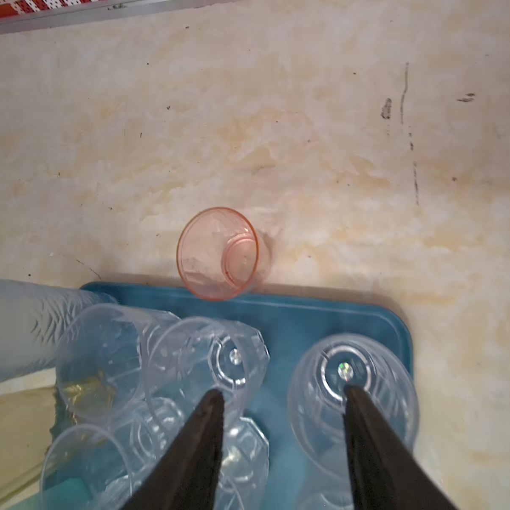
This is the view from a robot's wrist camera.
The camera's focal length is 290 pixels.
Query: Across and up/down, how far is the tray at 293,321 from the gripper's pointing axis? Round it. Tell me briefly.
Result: You'd move 1cm to the right and 10cm down.
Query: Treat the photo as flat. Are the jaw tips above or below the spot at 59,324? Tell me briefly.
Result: The jaw tips appear below the spot at 59,324 in the photo.
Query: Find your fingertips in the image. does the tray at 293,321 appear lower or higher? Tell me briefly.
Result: The tray at 293,321 is higher in the image.
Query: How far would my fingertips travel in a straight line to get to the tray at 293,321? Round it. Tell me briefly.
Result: The tray at 293,321 sits 20cm from the gripper's fingertips.
